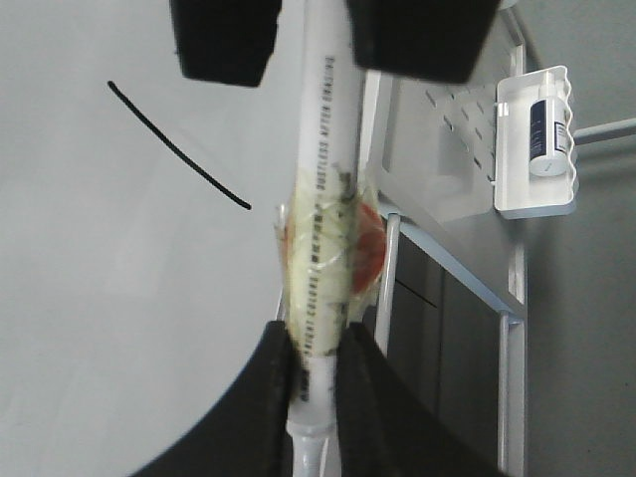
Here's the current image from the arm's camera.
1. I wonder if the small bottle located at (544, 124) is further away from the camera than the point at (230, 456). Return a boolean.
true
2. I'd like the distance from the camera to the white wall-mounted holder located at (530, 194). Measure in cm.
around 55.9 cm
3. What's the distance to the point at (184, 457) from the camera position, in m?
around 0.067 m
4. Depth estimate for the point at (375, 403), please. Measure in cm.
around 8.1 cm
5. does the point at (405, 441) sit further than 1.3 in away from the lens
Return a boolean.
true
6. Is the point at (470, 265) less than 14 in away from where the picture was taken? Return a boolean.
false
